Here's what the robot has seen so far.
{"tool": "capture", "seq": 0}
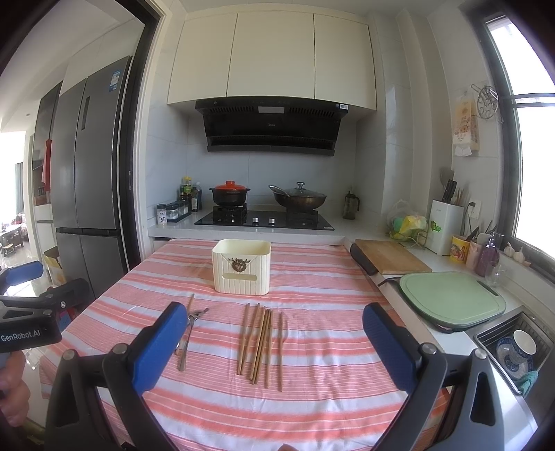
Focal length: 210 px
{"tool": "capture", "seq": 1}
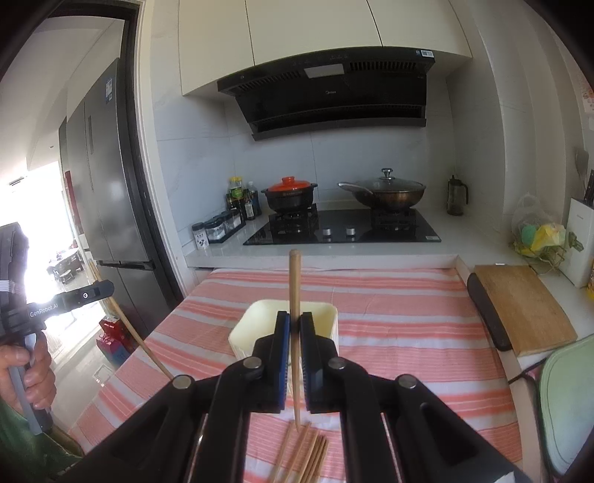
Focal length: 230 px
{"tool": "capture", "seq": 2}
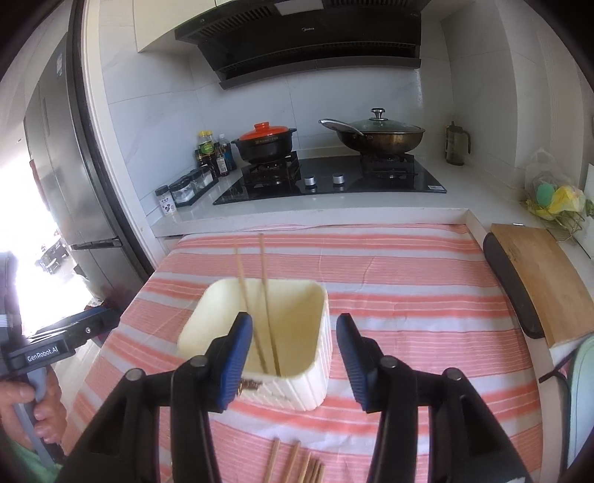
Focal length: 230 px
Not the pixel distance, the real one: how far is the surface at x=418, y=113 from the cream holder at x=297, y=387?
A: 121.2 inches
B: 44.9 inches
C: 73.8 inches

B

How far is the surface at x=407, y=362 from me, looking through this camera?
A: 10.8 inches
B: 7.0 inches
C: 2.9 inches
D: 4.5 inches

A

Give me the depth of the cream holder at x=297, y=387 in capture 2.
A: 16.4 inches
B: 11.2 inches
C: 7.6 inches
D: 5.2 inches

C

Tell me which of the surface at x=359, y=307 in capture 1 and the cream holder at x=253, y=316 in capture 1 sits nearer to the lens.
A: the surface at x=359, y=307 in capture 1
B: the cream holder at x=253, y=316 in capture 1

B

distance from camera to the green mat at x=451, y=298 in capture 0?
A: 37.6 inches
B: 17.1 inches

B

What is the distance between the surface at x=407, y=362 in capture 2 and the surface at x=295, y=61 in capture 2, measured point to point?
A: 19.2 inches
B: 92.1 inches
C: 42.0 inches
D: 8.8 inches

C

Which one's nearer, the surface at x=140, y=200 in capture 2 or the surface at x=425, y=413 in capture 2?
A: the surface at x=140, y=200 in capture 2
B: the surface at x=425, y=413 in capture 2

B

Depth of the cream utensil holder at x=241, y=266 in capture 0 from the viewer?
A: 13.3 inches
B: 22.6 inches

B

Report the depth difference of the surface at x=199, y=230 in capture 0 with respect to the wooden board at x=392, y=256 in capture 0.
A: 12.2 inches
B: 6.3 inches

A

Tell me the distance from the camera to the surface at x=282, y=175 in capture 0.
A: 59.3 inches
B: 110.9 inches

A

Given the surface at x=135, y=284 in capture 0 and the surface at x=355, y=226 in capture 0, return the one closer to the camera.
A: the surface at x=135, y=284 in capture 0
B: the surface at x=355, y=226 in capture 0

A

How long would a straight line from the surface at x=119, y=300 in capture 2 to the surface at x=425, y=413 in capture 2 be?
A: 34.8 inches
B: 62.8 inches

B

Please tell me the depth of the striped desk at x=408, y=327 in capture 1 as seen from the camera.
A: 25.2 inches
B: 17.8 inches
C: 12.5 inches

B

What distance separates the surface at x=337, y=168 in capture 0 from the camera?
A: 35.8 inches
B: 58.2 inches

B

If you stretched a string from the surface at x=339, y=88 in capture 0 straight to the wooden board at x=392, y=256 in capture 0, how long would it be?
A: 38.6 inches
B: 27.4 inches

A

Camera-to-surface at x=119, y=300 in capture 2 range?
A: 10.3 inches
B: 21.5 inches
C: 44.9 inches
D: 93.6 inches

C

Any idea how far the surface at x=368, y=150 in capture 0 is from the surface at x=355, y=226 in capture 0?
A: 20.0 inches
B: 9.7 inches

A

